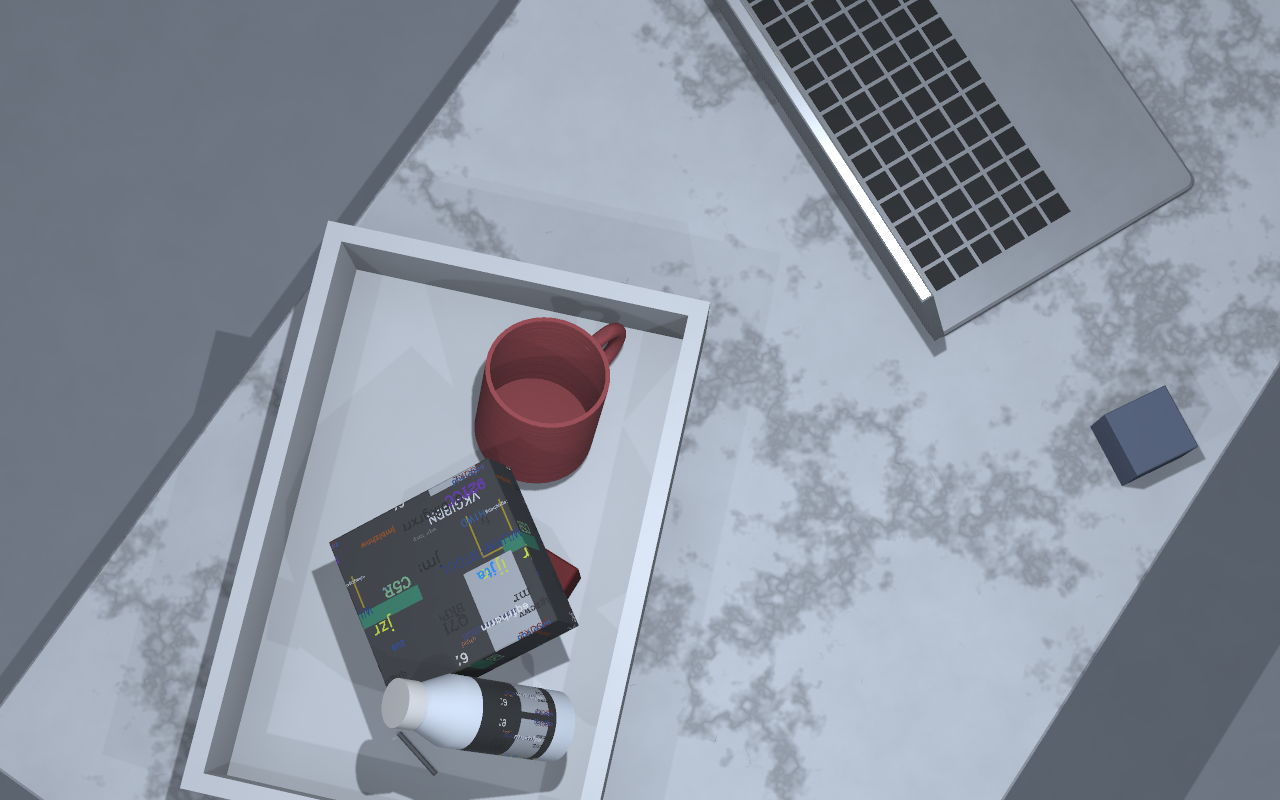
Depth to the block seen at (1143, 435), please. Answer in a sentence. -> It's roughly 1.34 m from the lens.
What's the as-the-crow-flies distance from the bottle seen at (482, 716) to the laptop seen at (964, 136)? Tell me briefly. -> ~0.53 m
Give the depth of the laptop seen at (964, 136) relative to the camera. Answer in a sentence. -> It's roughly 1.42 m from the lens.
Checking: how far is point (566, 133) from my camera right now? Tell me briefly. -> 1.43 m from the camera.
